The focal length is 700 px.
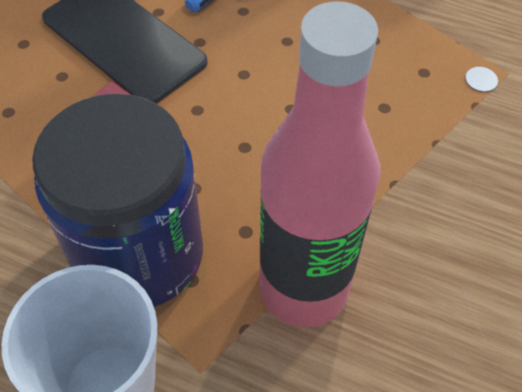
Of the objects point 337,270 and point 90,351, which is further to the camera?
point 90,351

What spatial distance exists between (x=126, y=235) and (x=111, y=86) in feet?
0.555

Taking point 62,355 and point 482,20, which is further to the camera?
point 482,20

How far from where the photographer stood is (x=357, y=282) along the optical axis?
1.547 feet

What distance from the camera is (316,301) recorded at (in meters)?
0.421

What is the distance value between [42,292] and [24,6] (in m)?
0.332

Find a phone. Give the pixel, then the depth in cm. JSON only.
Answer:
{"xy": [127, 45], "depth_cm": 57.7}

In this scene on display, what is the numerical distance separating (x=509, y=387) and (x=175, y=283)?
217 millimetres

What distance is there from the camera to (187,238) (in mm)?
421

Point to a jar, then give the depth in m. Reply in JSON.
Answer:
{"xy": [121, 191], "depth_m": 0.366}

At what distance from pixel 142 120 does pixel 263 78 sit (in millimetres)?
197

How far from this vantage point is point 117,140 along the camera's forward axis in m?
0.384

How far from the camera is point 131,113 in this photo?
15.52 inches

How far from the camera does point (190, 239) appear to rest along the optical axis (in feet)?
1.403

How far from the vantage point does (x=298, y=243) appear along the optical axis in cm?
36.4

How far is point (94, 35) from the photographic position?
582 mm

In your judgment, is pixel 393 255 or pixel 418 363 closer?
pixel 418 363

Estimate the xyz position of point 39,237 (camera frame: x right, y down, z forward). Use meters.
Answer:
(-0.154, 0.029, 0.489)

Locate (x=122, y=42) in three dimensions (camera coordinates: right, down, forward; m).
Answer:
(-0.114, -0.126, 0.578)
